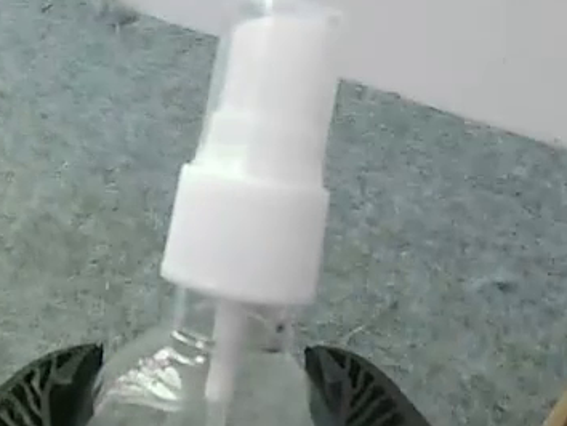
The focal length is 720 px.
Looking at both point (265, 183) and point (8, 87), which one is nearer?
point (265, 183)

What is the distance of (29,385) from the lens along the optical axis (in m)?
0.109

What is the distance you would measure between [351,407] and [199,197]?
4.0 centimetres

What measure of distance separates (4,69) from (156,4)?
158mm

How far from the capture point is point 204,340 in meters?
0.116

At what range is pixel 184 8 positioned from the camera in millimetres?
605

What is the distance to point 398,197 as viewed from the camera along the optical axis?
480 mm

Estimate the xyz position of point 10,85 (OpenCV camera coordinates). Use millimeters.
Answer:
(-193, -90, 501)

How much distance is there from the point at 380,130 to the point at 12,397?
44.3cm

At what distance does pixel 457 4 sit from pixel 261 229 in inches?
17.62

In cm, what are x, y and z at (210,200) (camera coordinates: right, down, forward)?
(-1.2, -0.2, 11.5)

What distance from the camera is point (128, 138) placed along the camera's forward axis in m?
0.469

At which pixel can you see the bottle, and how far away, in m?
(245,213), 0.114 m

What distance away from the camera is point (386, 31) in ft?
1.792

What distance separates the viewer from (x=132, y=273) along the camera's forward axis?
39.3 centimetres

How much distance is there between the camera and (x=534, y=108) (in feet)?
1.753

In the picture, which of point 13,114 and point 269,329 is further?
point 13,114
